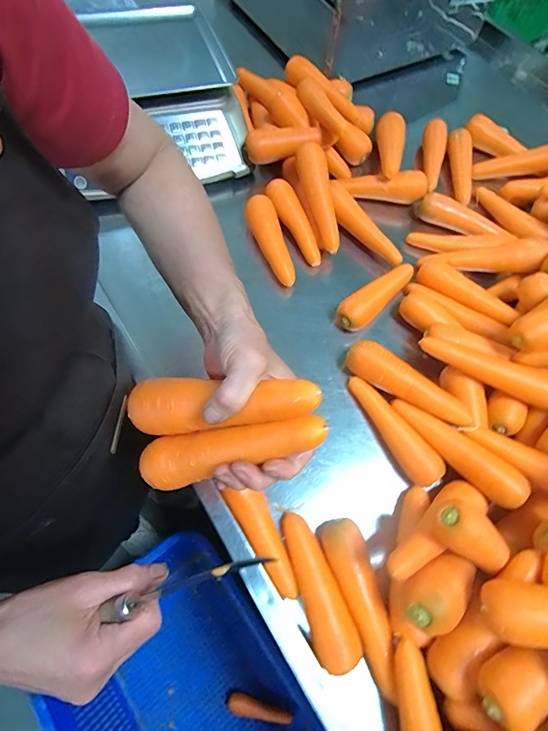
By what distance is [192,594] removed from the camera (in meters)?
1.093

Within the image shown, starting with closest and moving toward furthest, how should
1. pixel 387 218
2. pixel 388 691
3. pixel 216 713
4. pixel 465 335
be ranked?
pixel 388 691, pixel 465 335, pixel 387 218, pixel 216 713

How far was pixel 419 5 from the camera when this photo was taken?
0.774 metres

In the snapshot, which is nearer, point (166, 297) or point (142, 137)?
point (142, 137)

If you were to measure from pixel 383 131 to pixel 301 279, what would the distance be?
0.362 metres

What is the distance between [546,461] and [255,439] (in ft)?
1.215

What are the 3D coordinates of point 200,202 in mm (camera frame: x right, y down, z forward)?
(-68, -151, 364)

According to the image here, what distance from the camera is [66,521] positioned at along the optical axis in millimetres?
419

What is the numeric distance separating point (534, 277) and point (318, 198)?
34.5 centimetres

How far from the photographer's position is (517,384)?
0.495 m

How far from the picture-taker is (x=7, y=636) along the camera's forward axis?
0.254 meters

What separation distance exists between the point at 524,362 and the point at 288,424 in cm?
38.9

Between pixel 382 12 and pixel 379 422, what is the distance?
831 millimetres

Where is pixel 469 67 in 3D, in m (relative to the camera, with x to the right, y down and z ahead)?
(0.494, -0.753, 0.991)

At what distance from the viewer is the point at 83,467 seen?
0.404 m

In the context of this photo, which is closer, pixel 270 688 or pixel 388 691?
pixel 388 691

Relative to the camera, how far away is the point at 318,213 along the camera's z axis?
644 millimetres

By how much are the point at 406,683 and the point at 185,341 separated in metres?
0.493

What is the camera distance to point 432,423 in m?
0.495

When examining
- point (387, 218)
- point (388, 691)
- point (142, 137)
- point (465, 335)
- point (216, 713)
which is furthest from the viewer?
point (216, 713)

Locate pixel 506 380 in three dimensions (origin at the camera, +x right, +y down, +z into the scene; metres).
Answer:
(0.294, 0.019, 0.496)

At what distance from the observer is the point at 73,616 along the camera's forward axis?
26.3 cm

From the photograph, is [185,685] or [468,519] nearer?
[468,519]
